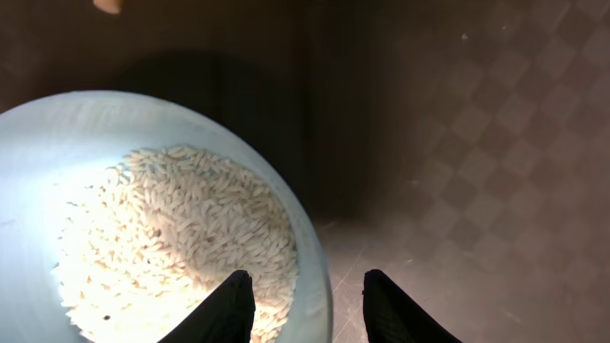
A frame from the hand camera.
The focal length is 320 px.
Determine whether the point at (422, 235) is positioned at a distance of less than 30 centimeters from the camera. Answer: yep
Compute the depth of the point at (174, 87) in camera coordinates. Measure in centimetres. Tell me briefly. Answer: Around 12.5 centimeters.
From where this photo was taken, how far away is the point at (437, 124) (centimetres)? Tell me briefly. Answer: Roughly 12.5 centimeters from the viewpoint.
Tell me how far it is between the point at (422, 235) and the point at (33, 84). Measure in centimetres. Answer in a sentence. Answer: I'd say 16.7 centimeters.
Report the depth value at the point at (577, 196). Measure in centimetres. Tell me briefly. Answer: Estimated at 12.6 centimeters.
Quick check: how far is the point at (174, 87) from the point at (349, 288) (centimetres)? Answer in a sentence. Answer: I'd say 10.7 centimeters.
